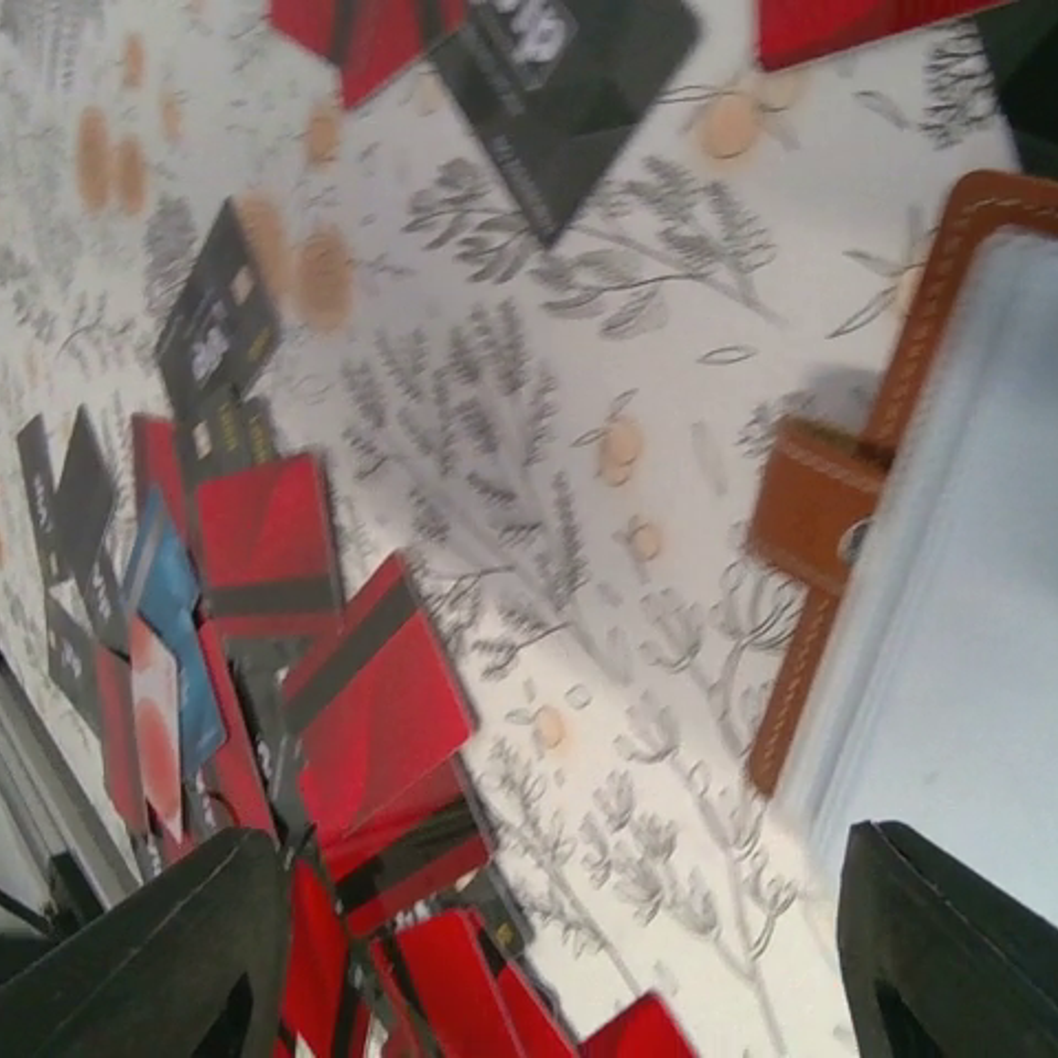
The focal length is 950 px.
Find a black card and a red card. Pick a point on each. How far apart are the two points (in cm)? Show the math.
Black card: pixel (554, 67), depth ~ 18.8 cm
Red card: pixel (261, 508), depth ~ 30.4 cm
Difference across the image ~ 12.7 cm
Depth difference = 30.4 - 18.8 = 11.6 cm
Straight-line distance = sqrt(difference across the image**2 + depth difference**2) = sqrt(12.7**2 + 11.6**2) = 17.2 cm
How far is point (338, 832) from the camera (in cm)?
29.2
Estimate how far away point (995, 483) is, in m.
0.12
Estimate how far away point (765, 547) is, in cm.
15.0
